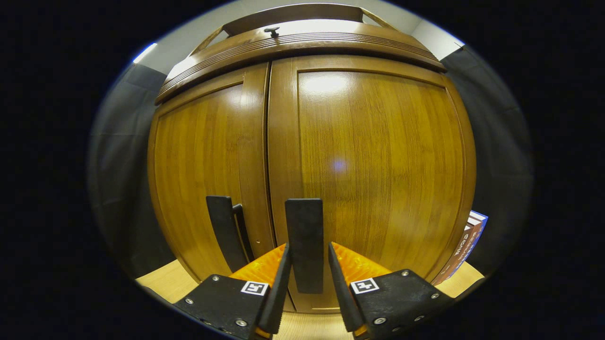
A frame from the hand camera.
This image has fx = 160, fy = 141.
Operator: I want to know how far pixel 285,123 is from the camera. No need to be exact.
Robot: 6 inches.
Operator: Depth reading at pixel 279,218? No need to be exact.
Robot: 6 inches.
Operator: Quick one: depth of pixel 312,158? No need to be exact.
Robot: 6 inches.
Operator: What is the distance between the camera and pixel 243,150? No need to be exact.
Robot: 6 inches.
Operator: What is the depth value of pixel 410,235? No need to be exact.
Robot: 6 inches.
